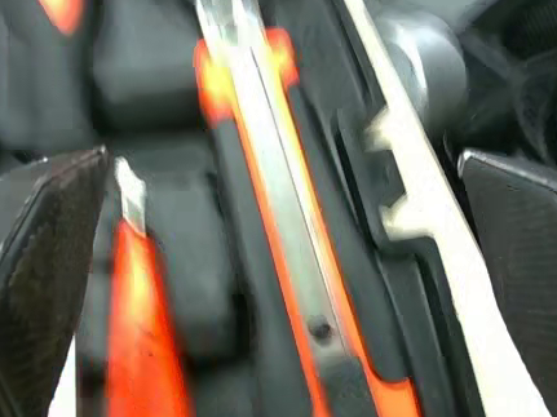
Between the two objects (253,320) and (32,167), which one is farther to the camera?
(253,320)

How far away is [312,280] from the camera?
6.15 inches

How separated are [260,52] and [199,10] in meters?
0.031

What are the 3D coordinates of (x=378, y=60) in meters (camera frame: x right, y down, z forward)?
(0.040, -0.061, 0.204)

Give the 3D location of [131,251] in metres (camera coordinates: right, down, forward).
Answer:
(-0.045, 0.013, 0.155)

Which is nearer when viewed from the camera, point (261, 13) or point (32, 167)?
point (32, 167)

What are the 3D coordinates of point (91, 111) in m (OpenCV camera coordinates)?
(-0.066, -0.034, 0.173)

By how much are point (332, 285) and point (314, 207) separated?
26 millimetres

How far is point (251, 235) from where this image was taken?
157mm

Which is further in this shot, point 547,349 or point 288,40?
point 288,40

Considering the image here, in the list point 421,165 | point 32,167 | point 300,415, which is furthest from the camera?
point 421,165

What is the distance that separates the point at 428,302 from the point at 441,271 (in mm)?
10

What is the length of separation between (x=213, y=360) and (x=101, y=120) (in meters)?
0.090

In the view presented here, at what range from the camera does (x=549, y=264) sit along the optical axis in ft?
0.248

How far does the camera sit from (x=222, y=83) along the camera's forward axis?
0.177 metres

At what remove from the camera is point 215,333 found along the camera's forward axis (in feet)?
0.492

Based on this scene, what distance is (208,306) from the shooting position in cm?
15.2

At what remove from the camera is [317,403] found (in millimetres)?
144

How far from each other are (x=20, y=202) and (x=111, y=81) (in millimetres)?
118

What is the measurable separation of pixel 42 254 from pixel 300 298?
0.095 meters

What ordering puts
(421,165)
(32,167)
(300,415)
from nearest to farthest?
(32,167) → (300,415) → (421,165)

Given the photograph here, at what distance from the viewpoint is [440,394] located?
147 millimetres

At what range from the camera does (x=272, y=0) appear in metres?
0.198
